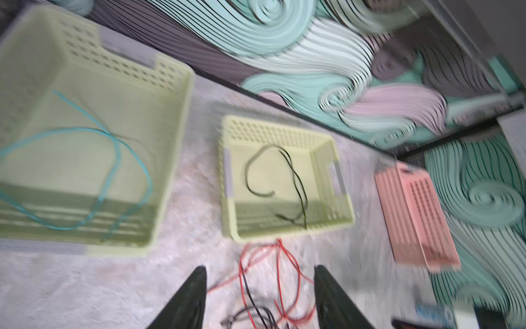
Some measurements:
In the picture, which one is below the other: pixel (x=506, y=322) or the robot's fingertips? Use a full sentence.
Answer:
In the picture, pixel (x=506, y=322) is below the robot's fingertips.
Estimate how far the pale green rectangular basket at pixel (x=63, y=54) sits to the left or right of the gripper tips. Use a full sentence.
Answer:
The side offset from the fingertips to the pale green rectangular basket at pixel (x=63, y=54) works out to 318 mm left.
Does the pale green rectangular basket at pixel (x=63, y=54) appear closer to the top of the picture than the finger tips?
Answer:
Yes.
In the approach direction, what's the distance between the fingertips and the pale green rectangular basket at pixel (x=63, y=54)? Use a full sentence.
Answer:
In the gripper's forward direction, the gap from the tips to the pale green rectangular basket at pixel (x=63, y=54) measures 283 mm.
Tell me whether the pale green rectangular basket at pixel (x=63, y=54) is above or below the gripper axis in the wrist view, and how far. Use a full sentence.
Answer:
From the hand camera's perspective, the pale green rectangular basket at pixel (x=63, y=54) is offset from the gripper centerline by 108 mm up.
